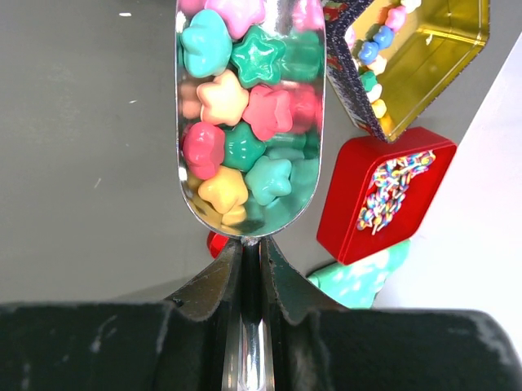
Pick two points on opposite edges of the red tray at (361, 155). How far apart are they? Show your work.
Actual size ~ 21.6 cm
Opposite edges: (342, 262), (408, 130)
Size in the image = sqrt((408 - 342)**2 + (262 - 130)**2) = 148 px
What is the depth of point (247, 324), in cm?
11.1
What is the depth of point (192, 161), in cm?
12.7
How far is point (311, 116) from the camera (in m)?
0.13
